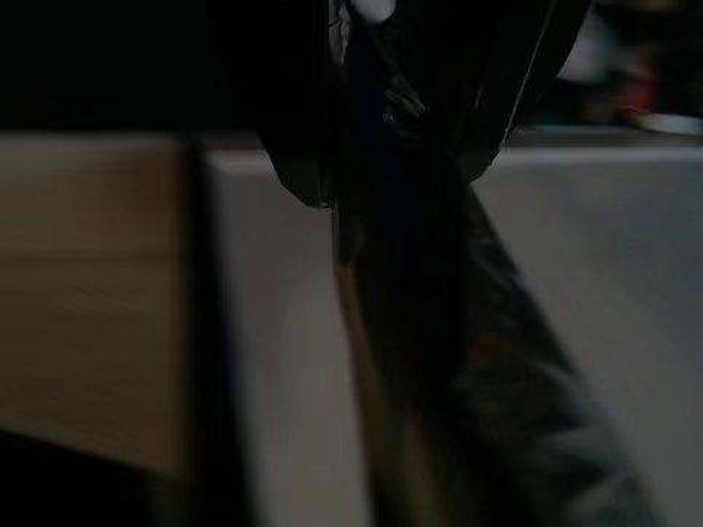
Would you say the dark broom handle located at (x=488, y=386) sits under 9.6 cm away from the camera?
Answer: yes
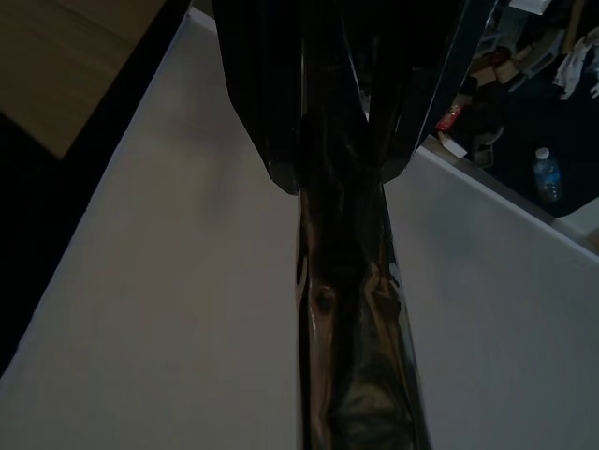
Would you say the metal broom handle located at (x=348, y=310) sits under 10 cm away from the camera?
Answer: yes
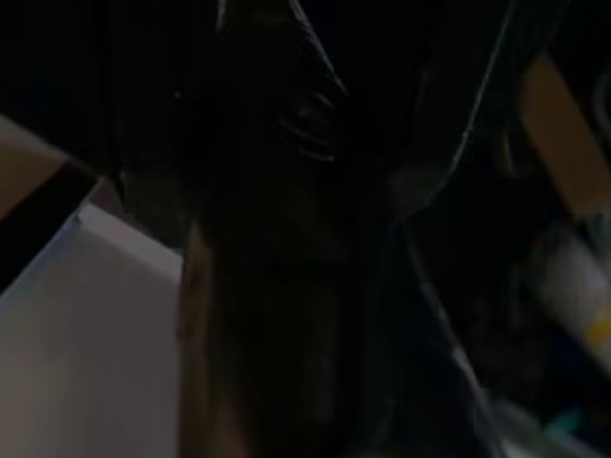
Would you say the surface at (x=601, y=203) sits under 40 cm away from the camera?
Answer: no
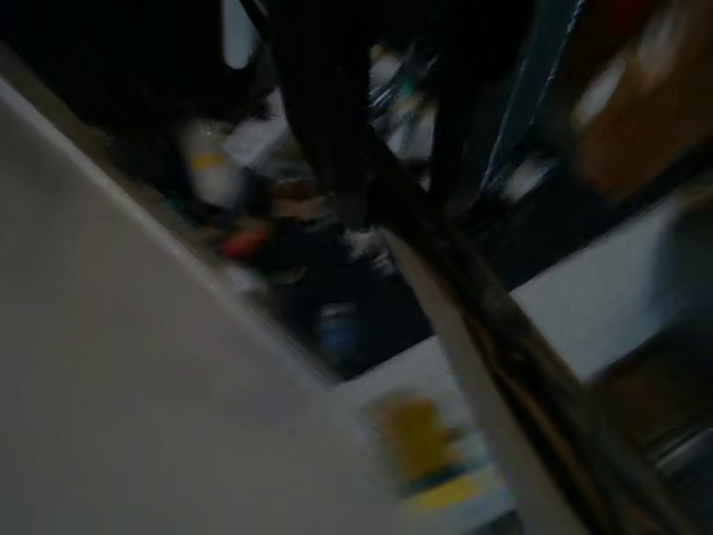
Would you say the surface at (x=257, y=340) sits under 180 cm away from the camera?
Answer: yes
